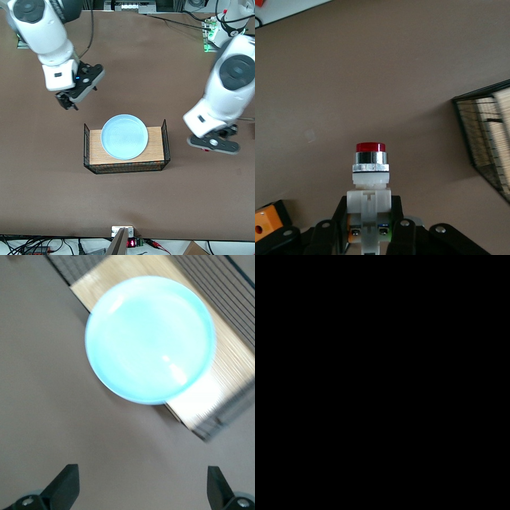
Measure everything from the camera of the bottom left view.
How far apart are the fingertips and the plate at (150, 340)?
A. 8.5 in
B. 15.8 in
A
